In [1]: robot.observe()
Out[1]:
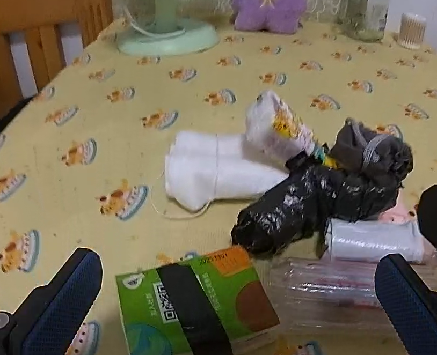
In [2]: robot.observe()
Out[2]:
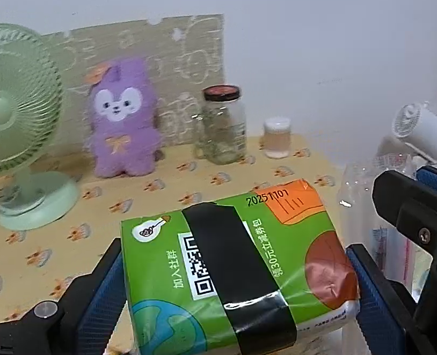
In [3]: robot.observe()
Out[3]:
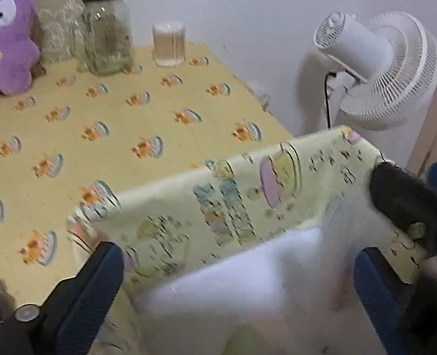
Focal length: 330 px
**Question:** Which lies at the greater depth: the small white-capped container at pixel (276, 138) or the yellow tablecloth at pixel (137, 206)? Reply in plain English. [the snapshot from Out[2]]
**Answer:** It's the small white-capped container.

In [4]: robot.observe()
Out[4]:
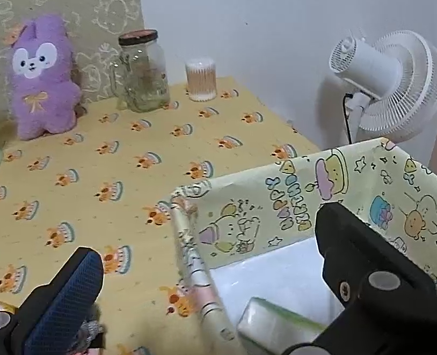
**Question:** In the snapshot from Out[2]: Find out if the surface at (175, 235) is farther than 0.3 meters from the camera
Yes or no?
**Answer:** No

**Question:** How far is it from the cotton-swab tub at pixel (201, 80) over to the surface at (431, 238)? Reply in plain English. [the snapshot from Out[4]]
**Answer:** Around 0.479 meters, point to point.

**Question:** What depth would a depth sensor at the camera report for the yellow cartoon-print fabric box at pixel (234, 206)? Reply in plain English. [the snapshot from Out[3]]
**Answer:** Somewhere near 0.214 meters.

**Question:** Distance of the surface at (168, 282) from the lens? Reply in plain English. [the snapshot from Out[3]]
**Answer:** Roughly 0.223 meters from the viewpoint.

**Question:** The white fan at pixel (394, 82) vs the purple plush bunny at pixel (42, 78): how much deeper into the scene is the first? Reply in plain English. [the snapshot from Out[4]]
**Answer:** That's about 0.156 meters.

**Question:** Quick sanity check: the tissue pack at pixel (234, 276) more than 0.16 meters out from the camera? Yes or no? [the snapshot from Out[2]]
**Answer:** No

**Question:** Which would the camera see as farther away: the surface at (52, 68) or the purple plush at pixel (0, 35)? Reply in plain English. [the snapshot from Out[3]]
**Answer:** The surface at (52, 68) sits farther back.

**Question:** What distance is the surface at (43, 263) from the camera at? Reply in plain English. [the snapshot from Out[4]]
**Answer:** The surface at (43, 263) sits about 0.302 meters away.

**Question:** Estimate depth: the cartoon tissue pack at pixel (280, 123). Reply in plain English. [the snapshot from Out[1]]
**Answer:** The depth is 0.201 meters.

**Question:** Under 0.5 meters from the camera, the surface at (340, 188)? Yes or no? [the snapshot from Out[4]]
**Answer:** Yes

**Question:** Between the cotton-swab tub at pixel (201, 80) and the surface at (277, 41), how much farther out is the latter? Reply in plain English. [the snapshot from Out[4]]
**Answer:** Just about 0.134 meters.

